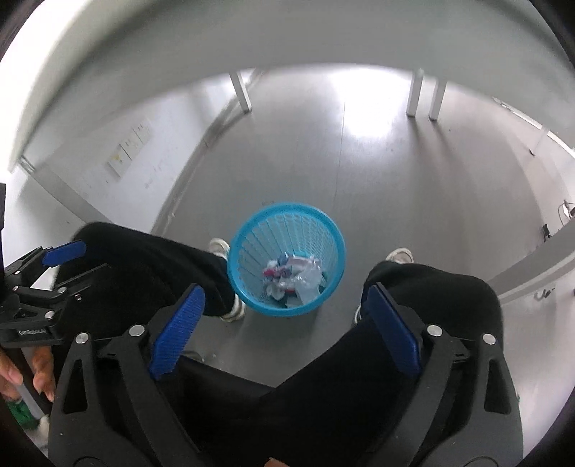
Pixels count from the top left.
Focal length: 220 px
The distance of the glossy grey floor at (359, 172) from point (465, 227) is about 50.7 cm.
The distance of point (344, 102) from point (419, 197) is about 77.6 cm.
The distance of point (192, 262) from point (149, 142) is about 61.3 cm.
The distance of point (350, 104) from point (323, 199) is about 74.5 cm.
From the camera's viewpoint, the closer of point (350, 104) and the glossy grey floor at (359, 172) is the glossy grey floor at (359, 172).
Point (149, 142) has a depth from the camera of 72.9 cm.
